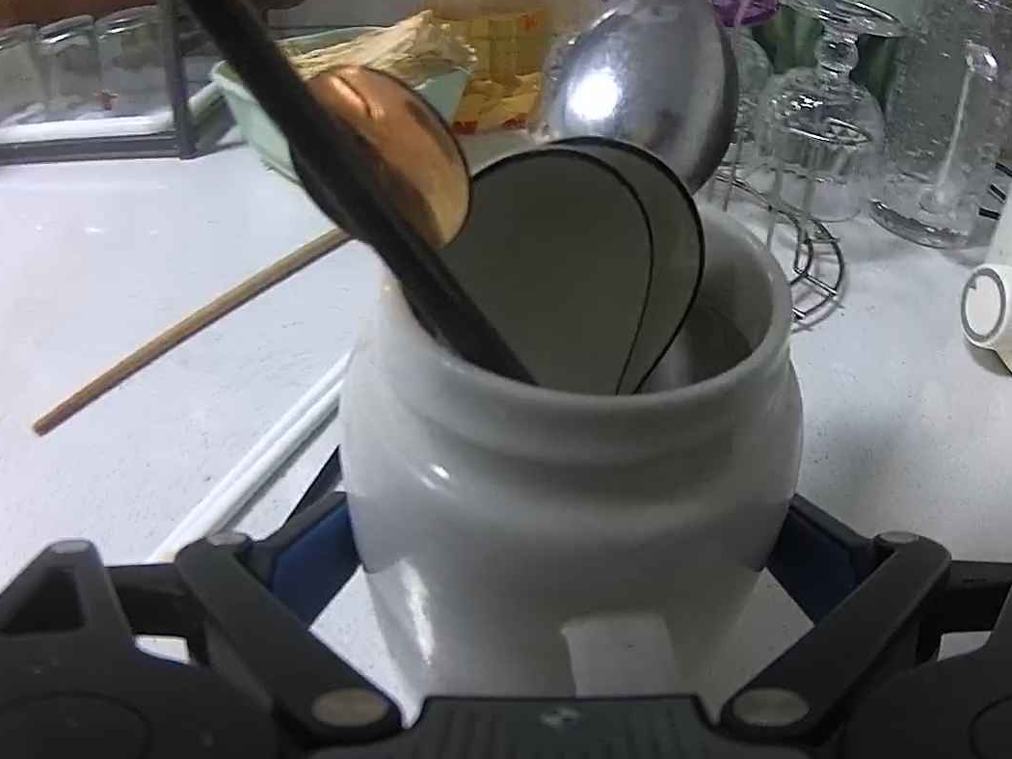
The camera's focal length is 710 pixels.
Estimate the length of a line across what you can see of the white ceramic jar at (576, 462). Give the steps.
True size ≈ 6.6 cm
Edge pixels: (347, 488), (801, 437)
Size in pixels = √((801 - 347)² + (488 - 437)²) = 457 px
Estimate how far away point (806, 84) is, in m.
0.323
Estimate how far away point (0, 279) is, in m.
0.306
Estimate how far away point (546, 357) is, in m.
0.105
